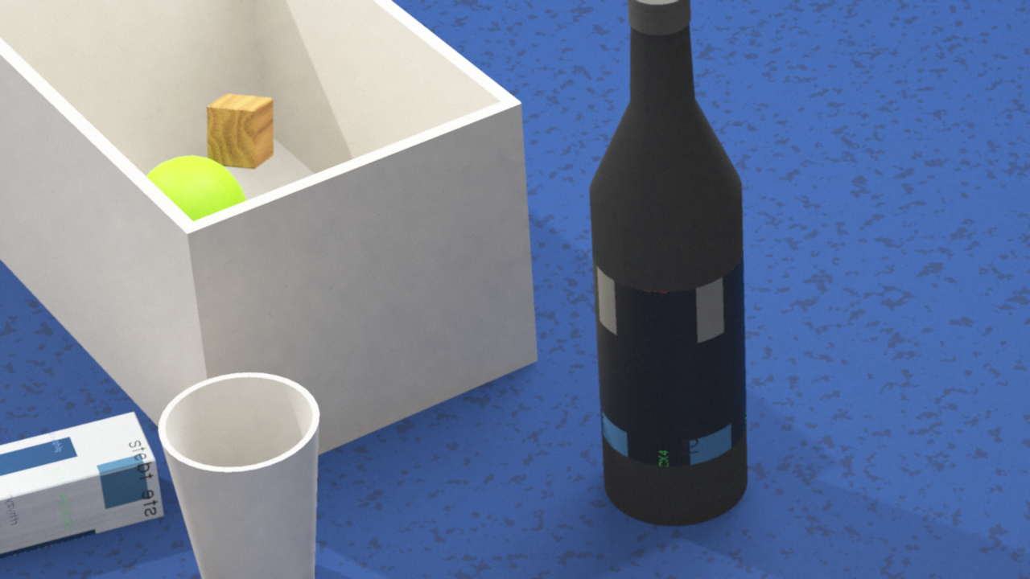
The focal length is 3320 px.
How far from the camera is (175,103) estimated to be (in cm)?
199.9

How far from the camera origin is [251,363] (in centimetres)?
173.3

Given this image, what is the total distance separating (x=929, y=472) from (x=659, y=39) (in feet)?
1.023

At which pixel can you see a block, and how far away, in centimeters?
[241, 130], 186.6 centimeters

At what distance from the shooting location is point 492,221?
1780 millimetres

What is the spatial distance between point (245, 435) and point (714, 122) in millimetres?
470

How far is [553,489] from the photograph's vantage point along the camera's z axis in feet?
5.760

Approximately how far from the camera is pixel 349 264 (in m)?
1.738

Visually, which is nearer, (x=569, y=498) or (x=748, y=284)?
(x=569, y=498)

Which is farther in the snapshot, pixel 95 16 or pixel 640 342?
pixel 95 16

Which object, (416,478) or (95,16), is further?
(95,16)

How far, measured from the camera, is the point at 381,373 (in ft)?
5.865

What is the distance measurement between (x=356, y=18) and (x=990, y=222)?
1.277 feet

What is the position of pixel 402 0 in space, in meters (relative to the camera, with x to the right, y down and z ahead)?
(-0.074, -0.190, 2.180)

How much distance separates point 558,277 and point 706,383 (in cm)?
25.4

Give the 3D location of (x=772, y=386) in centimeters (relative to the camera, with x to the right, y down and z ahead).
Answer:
(14.1, 5.3, 181.8)

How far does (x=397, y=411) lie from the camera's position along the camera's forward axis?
5.930 feet

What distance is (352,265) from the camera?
1.740 metres
